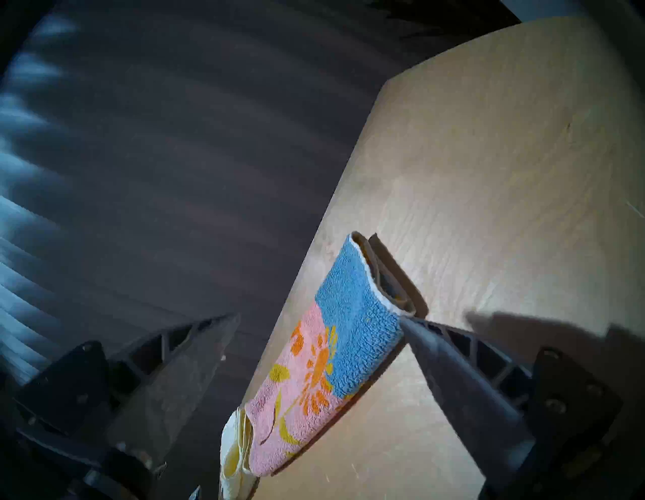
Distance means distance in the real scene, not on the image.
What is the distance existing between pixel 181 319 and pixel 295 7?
140.8 centimetres

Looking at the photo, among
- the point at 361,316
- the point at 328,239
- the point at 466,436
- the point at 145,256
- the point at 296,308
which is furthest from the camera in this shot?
the point at 145,256

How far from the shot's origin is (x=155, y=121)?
0.811 meters

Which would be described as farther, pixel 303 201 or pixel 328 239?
pixel 303 201

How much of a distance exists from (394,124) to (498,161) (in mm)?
216

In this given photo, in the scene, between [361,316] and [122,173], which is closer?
[361,316]

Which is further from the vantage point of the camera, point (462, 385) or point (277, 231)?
point (277, 231)

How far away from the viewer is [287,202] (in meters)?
1.013

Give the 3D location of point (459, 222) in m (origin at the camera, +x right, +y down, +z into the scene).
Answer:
(0.110, -0.020, 0.184)

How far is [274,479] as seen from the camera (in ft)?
1.042

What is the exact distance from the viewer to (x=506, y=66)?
0.170 m

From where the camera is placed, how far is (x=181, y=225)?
3.211 ft

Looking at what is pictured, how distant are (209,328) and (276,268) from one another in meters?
1.049

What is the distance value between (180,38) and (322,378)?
43.86 inches

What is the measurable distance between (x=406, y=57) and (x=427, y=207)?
96.9cm

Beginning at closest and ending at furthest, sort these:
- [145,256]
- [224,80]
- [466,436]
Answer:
[466,436] < [224,80] < [145,256]

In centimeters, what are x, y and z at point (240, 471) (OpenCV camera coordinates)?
(-13.9, 39.8, 37.0)

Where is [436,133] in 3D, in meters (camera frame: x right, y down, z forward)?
(0.124, -0.122, 0.245)

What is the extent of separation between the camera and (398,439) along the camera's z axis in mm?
164

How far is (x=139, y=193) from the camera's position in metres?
0.900

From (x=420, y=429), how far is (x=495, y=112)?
25.0 cm

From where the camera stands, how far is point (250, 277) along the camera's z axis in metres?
1.123

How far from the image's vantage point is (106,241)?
94.9cm
